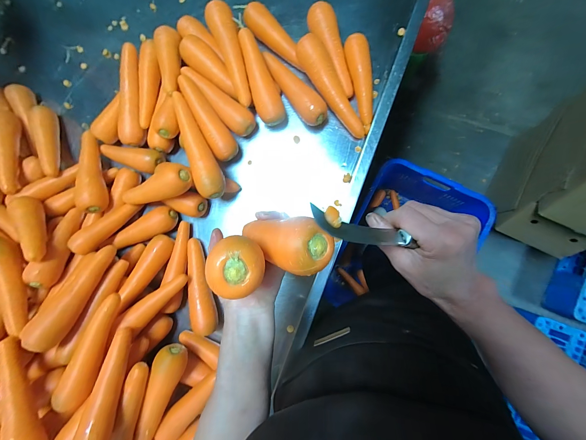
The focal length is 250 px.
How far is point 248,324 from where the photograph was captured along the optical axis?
274 mm

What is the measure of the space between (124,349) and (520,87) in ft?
6.186

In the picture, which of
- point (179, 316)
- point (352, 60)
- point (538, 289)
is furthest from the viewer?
point (538, 289)

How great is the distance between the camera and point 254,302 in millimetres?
276

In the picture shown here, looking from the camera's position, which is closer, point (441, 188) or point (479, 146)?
point (441, 188)

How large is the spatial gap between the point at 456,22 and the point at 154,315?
206.9 cm

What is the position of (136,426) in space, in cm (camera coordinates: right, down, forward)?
(-26.7, 35.2, 43.3)

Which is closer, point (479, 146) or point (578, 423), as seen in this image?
point (578, 423)

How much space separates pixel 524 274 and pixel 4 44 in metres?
1.981

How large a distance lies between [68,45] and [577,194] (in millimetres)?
1444

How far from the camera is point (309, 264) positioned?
0.717ft

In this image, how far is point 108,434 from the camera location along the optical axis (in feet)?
1.245

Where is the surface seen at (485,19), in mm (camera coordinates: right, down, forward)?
(1081, -1128, 1428)

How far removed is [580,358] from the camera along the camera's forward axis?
0.981 meters

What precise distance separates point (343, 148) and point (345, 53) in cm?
18.1

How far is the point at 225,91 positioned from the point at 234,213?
0.251 m

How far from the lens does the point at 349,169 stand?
49.4 centimetres

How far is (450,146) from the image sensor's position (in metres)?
1.226

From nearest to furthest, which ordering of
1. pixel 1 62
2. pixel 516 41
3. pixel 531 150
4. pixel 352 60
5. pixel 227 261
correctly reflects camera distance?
1. pixel 227 261
2. pixel 352 60
3. pixel 1 62
4. pixel 531 150
5. pixel 516 41

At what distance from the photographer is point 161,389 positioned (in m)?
0.437

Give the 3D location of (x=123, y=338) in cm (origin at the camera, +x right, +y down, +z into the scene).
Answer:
(-28.5, 20.0, 42.7)

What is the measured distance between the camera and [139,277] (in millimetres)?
487

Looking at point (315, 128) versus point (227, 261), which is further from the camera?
point (315, 128)
